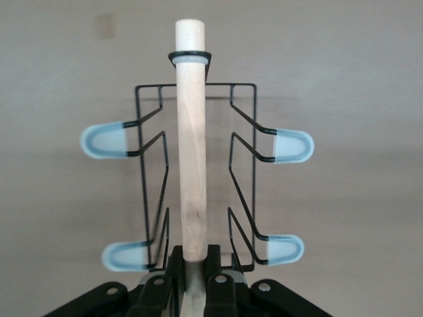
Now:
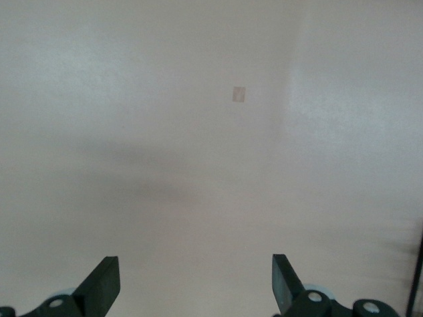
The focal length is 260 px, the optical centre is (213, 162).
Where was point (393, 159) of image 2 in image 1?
[352, 85]
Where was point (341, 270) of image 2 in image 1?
[309, 255]
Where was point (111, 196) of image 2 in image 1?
out of view
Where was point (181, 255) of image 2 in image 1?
[83, 279]
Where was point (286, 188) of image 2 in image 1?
[209, 156]
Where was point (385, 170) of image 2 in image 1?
[344, 103]
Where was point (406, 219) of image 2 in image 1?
[383, 168]
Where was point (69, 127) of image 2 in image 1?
out of view
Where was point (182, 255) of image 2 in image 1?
[84, 279]
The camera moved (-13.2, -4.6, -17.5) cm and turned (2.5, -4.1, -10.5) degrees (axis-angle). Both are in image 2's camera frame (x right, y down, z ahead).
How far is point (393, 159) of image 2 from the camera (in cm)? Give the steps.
Same point in image 1: (352, 85)
Lens distortion: small
Without the rotation = (352, 85) rotated by (-2.5, 4.1, 10.5) degrees = (387, 123)
Shift in y = 123 − 159 = -36 px
Pixels from centre = 123 − 162 = -39 px
Depth = (focal length × move down − pixels from centre × move ahead) ÷ shift = (260 × (-4.6) − (-39) × (-17.5)) ÷ (-36) = (-1196 − 682.5) ÷ (-36) = -1878.5 ÷ (-36) = 52.2 cm
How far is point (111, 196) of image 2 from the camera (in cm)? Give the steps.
Same point in image 1: out of view, so can't triangulate
Estimated depth ≈ 57.4 cm
